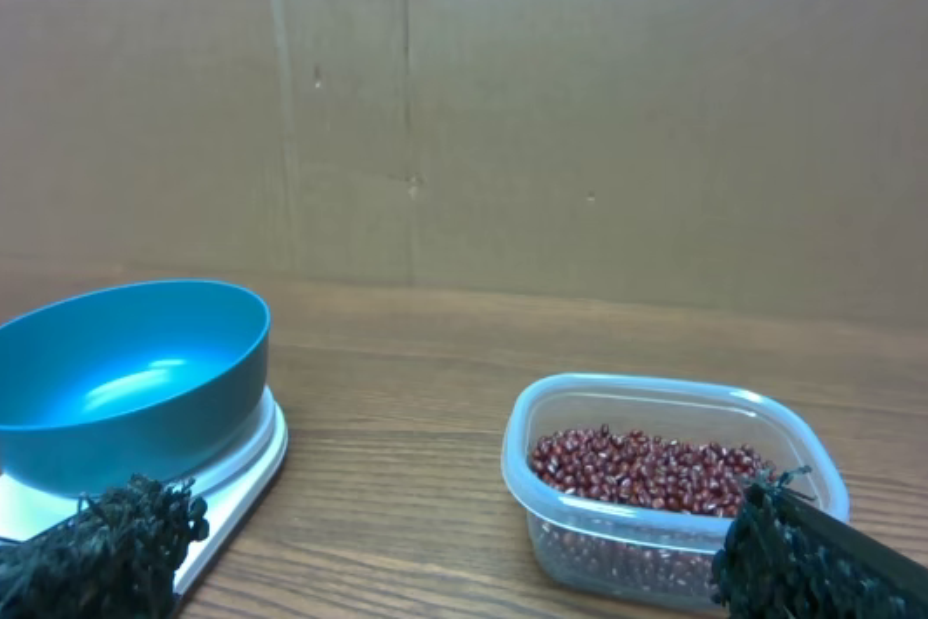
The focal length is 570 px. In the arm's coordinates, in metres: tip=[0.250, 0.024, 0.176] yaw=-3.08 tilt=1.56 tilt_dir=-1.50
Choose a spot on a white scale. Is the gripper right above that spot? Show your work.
White scale: pixel (9, 511)
Spot straight below the gripper: below the picture
Error right in the picture ≈ -0.253 m
Error up in the picture ≈ 0.158 m
Picture right, in the arm's axes = (cos(yaw), sin(yaw)) = (cos(-3.08), sin(-3.08)) = (-0.998, -0.062)
Picture up, in the arm's axes = (-sin(yaw), cos(yaw)) = (0.062, -0.998)
Move = error right × picture right + error up × picture up = -0.253 × (-0.998, -0.062) + 0.158 × (0.062, -0.998) = (0.262, -0.142) m
New position = tip + move = (0.250, 0.024) + (0.262, -0.142) = (0.512, -0.118) m
Distance to move = √(0.262² + (-0.142)²) = 0.298 m
Lined up (within 0.02 m)? 0.298 ≥ 0.02, so no
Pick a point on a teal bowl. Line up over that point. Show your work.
Teal bowl: pixel (103, 391)
Spot straight below the gripper: below the picture
Error right in the picture ≈ -0.244 m
Error up in the picture ≈ 0.244 m
Picture right, in the arm's axes = (cos(yaw), sin(yaw)) = (cos(-3.08), sin(-3.08)) = (-0.998, -0.062)
Picture up, in the arm's axes = (-sin(yaw), cos(yaw)) = (0.062, -0.998)
Move = error right × picture right + error up × picture up = -0.244 × (-0.998, -0.062) + 0.244 × (0.062, -0.998) = (0.259, -0.228) m
New position = tip + move = (0.250, 0.024) + (0.259, -0.228) = (0.509, -0.204) m
Distance to move = √(0.259² + (-0.228)²) = 0.345 m
Lined up already (within 0.02 m)? 0.345 ≥ 0.02, so no
